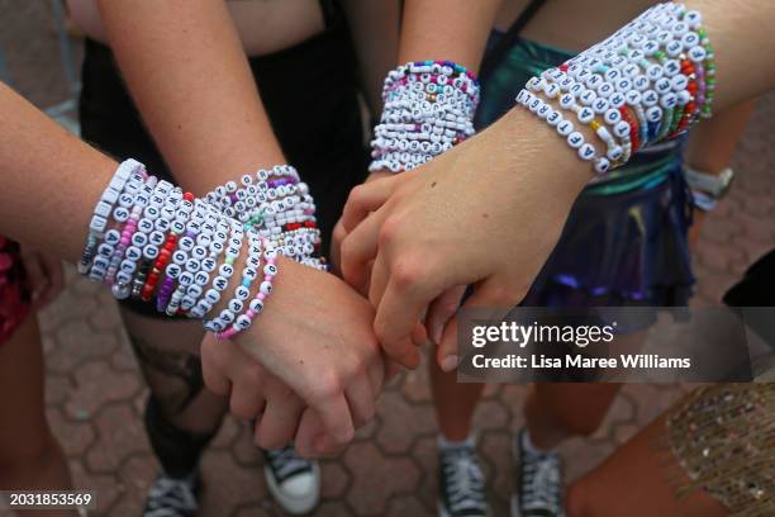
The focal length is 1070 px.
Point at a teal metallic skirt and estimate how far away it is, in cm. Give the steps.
Location: (608, 216)
Edges: (497, 33), (661, 304)
Size in the image = sqrt((661 - 497)^2 + (304 - 33)^2) = 317 px
Physical size ≈ 38.9 cm
Distance from the camera = focal length * physical size / size in the image = 1070 * 38.9 / 317 = 131.3 cm
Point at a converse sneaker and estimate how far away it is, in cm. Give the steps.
Location: (293, 479)
Edges: (274, 451), (310, 510)
Size in the image = sqrt((310 - 274)^2 + (510 - 451)^2) = 69 px
Physical size ≈ 10.8 cm
Distance from the camera = focal length * physical size / size in the image = 1070 * 10.8 / 69 = 167.5 cm
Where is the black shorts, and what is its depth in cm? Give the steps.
Location: (289, 107)
Edges: (79, 112), (360, 119)
Size in the image = sqrt((360 - 79)^2 + (119 - 112)^2) = 281 px
Physical size ≈ 33.4 cm
Distance from the camera = focal length * physical size / size in the image = 1070 * 33.4 / 281 = 127.2 cm
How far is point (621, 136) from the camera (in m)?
0.954
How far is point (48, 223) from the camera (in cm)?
97.0
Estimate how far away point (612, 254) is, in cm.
131.2
